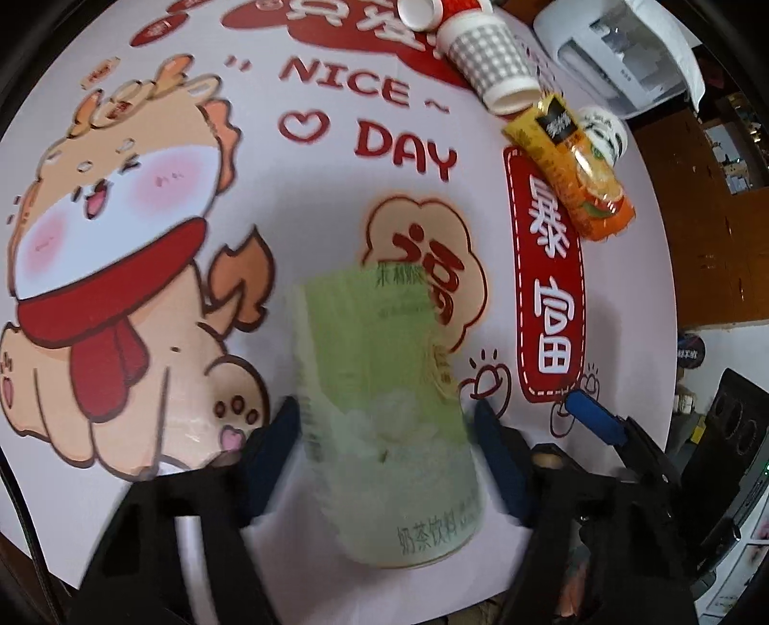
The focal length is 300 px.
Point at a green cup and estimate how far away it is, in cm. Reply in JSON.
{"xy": [384, 384], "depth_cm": 8.9}
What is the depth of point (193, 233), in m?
0.117
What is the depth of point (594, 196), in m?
0.172
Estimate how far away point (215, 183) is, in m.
0.121
